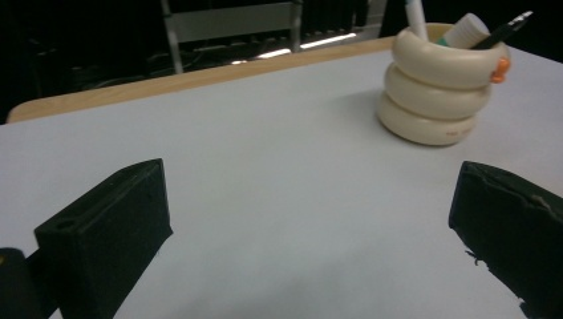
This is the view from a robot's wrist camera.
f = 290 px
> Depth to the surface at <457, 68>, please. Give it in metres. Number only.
0.244
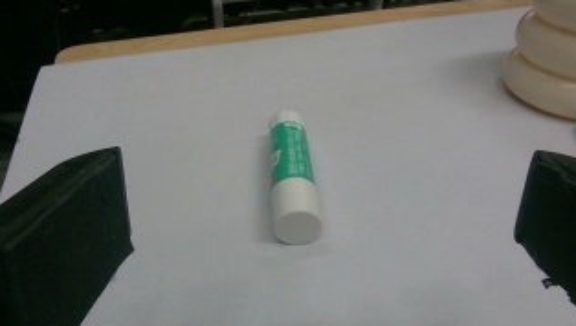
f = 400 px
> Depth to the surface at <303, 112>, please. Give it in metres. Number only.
0.318
